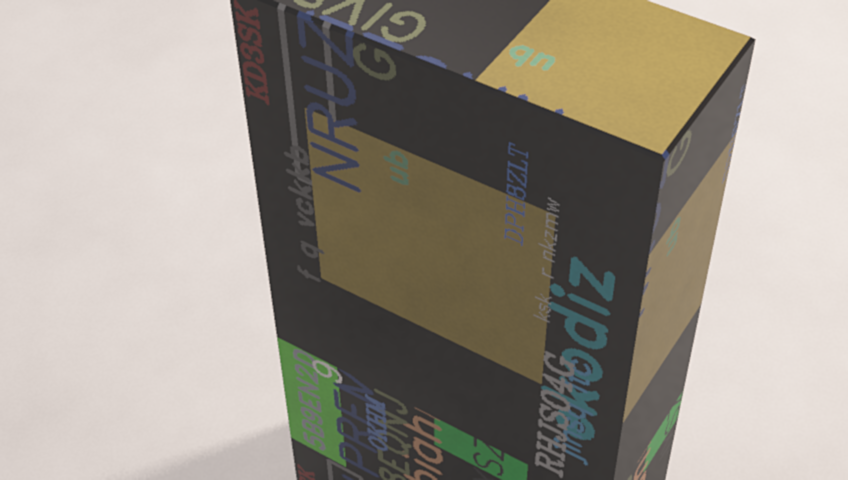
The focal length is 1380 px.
Q: how far away is the surface at [537, 194] from the camera in this shot
A: 24.9 centimeters
Q: Which has the larger depth value, the surface at [674, 216] or the surface at [54, 106]?
A: The surface at [54, 106]
Q: the depth at the surface at [826, 323]?
A: 42.1 centimeters
Q: Give the depth of the surface at [483, 176] relative to the camera.
A: 25.4 centimeters
Q: Checking: how far is the surface at [414, 199] from my camera right now?
A: 27.0 centimeters
Q: how far away is the surface at [656, 466] from the camera in this shot
A: 33.2 centimeters
